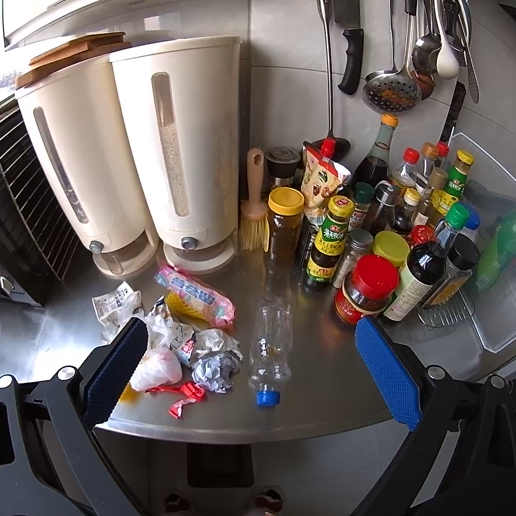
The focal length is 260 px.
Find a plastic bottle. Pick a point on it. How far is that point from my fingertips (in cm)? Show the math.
Where the fingertips would meet: at (251, 319), depth ≈ 12.9 cm
Plastic bottle: at (272, 331), depth ≈ 35.8 cm
Forward = object depth - fingertip depth = 35.8 - 12.9 = 22.9 cm
Right of the fingertips ≈ 3.3 cm
Down from the fingertips ≈ 8.2 cm
Straight-line distance = √(forward² + right² + down²) = √(22.9² + 3.3² + 8.2²) = 24.5 cm
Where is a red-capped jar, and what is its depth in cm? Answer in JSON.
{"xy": [367, 289], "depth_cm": 33.1}
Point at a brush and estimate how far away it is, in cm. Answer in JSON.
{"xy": [254, 210], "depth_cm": 45.9}
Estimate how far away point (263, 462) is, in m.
0.802
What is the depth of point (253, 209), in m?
0.459
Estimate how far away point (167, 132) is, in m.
0.267
